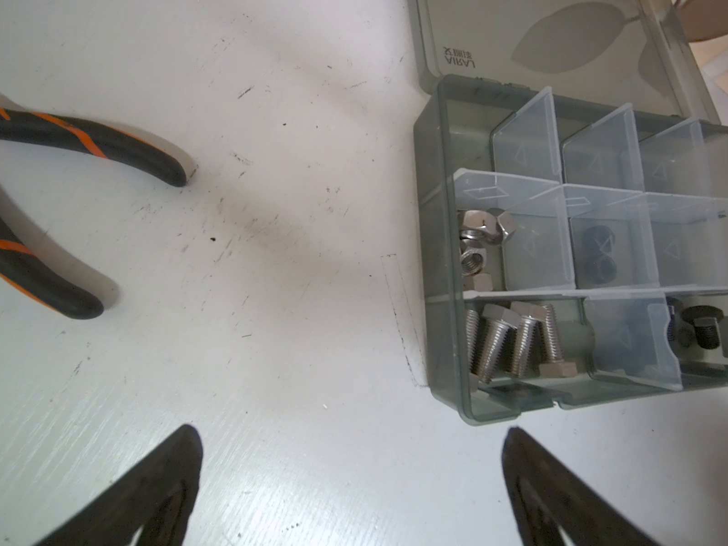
Point column 682, row 139 lies at roughly 10.0 inches from the camera.
Point column 48, row 49 lies at roughly 6.7 inches from the camera.
Point column 579, row 300 lies at roughly 10.1 inches from the camera.
Point column 483, row 50 lies at roughly 9.9 inches from the camera.
Point column 123, row 521 lies at roughly 2.5 inches from the camera.
Point column 331, row 219 lies at roughly 8.2 inches from the camera.
Looking through the camera, point column 106, row 171 is about 6.8 inches away.
Between point column 123, row 521 and point column 579, row 300, the distance is 11.8 inches.
